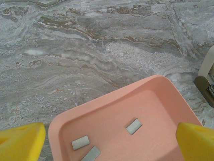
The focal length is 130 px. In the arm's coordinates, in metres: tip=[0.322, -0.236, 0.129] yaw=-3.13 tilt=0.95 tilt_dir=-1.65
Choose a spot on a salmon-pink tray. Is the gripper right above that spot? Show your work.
Salmon-pink tray: at (110, 101)
Going straight down, the gripper lands at: (101, 141)
Gap right in the image ~ 0.012 m
Gap up in the image ~ 0.056 m
Image right, in the arm's axes = (cos(yaw), sin(yaw)) = (cos(-3.13), sin(-3.13)) = (-1.000, -0.012)
Image up, in the arm's axes = (-sin(yaw), cos(yaw)) = (0.012, -1.000)
Move = gap right * image right + gap up * image up = 0.012 * (-1.000, -0.012) + 0.056 * (0.012, -1.000) = (-0.011, -0.056) m
New position = tip + move = (0.322, -0.236) + (-0.011, -0.056) = (0.311, -0.292) m
Length of the move = sqrt((-0.011)**2 + (-0.056)**2) = 0.057 m
Lined up (within 0.02 m)? 0.057 >= 0.02, so no
